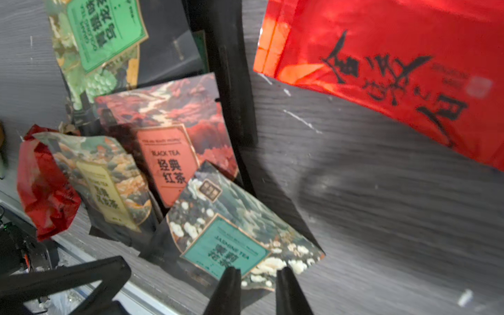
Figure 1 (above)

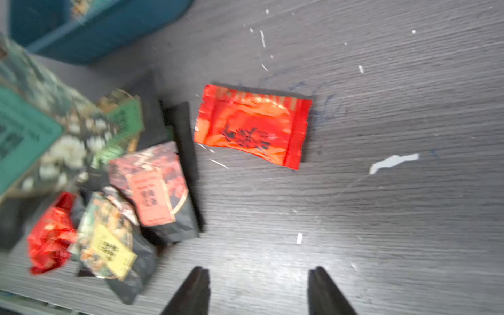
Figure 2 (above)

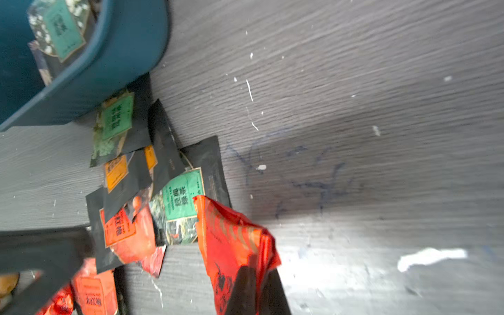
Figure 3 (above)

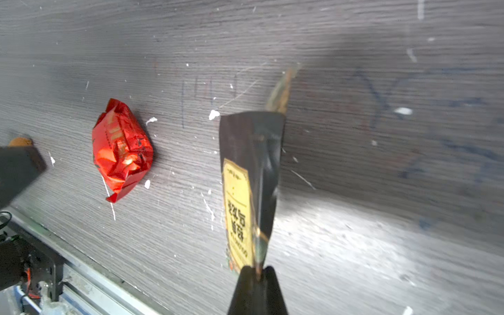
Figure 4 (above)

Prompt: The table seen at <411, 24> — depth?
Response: ~0.124 metres

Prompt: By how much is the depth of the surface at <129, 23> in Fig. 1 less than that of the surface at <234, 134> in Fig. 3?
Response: 0.080 metres

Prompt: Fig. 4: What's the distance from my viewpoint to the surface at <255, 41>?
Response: ~0.173 metres

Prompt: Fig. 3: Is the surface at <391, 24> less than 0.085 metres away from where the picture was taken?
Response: no

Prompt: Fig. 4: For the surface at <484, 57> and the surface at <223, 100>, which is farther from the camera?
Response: the surface at <223, 100>

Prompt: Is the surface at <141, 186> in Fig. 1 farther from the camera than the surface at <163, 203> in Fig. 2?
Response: no

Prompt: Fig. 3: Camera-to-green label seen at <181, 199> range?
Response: ~0.214 metres

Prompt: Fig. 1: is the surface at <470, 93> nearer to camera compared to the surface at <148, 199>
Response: yes

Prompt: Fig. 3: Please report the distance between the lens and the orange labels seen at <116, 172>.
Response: ~0.238 metres

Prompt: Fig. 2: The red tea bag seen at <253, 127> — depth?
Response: ~0.198 metres

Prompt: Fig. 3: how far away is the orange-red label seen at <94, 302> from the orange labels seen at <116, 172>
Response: ~0.138 metres

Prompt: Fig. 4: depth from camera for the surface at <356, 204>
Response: ~0.152 metres

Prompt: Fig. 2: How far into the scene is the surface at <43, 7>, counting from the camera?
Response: ~0.317 metres

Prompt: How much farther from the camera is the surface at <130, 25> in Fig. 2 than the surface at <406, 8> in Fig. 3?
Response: 0.122 metres

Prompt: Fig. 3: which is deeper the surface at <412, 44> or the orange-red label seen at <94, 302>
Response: the orange-red label seen at <94, 302>

